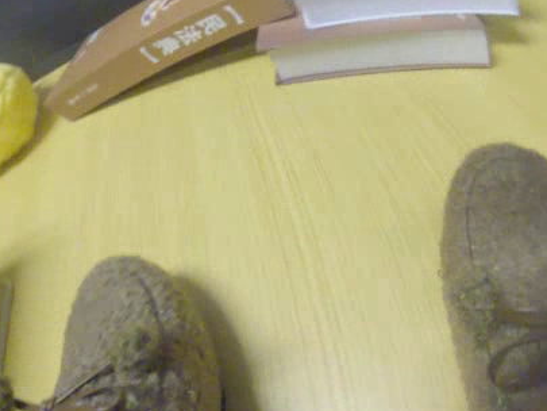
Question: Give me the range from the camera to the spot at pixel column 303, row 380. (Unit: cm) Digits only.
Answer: 19.6

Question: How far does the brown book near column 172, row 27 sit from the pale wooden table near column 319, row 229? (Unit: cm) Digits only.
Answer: 24.3

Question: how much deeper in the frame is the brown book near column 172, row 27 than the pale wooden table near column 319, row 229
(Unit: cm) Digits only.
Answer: 10.2

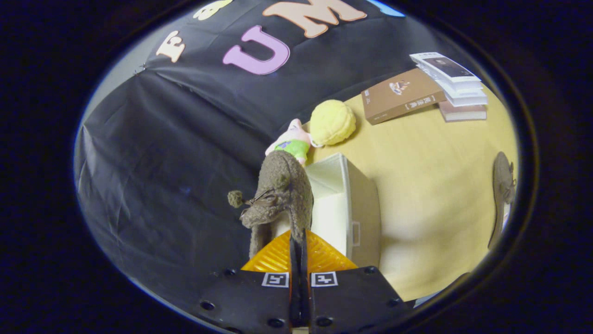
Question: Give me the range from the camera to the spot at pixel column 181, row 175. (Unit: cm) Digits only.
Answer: 53.9

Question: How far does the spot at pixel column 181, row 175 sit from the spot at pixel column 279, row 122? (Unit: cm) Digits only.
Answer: 68.8

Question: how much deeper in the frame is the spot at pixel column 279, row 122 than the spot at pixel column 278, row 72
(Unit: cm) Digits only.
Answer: 31.5

